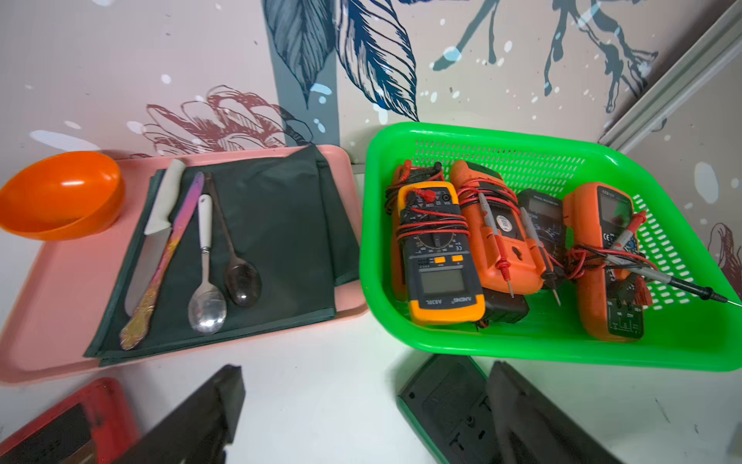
Input: What is the current distance between the fingertips and the pink tray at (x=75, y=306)?
Output: 37 centimeters
Input: Quick one: fingertip distance to the orange bowl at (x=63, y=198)?
Output: 44 centimeters
Input: How far must the end effector move forward until its tips are level with the yellow-cased multimeter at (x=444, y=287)?
Output: 13 centimeters
Input: how far left or right do the fingers have to go to be in line with the yellow-cased multimeter
Output: right: 7 centimeters
